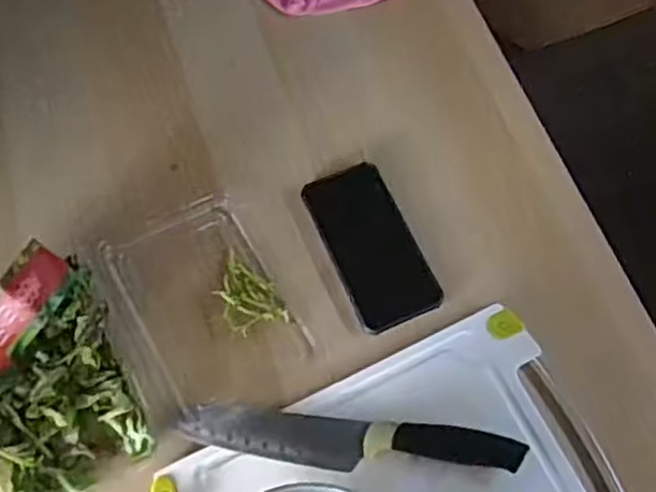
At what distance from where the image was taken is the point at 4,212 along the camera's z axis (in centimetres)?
71.3

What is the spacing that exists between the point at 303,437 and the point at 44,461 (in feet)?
0.680

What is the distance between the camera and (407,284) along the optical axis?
68.0 centimetres

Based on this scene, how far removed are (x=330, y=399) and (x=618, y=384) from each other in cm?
25.1

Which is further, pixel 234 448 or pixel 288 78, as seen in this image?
pixel 288 78

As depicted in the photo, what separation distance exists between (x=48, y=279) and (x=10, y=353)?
0.064 meters

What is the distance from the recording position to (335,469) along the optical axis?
0.607 meters

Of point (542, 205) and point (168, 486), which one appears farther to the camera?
point (542, 205)

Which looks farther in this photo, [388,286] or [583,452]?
[388,286]

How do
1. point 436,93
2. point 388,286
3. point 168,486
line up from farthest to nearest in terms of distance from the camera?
point 436,93 → point 388,286 → point 168,486

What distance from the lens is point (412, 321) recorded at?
0.663m

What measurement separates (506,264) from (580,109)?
4.701 feet

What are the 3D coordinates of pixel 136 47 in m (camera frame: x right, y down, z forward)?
(-0.211, -0.220, 0.809)

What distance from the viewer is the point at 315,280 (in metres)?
0.685

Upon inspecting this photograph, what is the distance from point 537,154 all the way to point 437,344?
9.24 inches

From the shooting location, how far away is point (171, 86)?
78.9 cm

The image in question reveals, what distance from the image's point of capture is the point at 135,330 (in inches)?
25.44

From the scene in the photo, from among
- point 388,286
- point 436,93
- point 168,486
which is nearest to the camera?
point 168,486

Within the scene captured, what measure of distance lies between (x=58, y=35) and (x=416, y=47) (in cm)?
39.6

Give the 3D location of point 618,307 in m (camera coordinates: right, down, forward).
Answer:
(0.265, 0.056, 0.655)

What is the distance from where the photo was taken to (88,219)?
71.0 centimetres

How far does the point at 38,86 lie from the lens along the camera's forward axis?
780mm

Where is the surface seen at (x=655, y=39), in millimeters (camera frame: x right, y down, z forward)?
(880, -555, 1886)
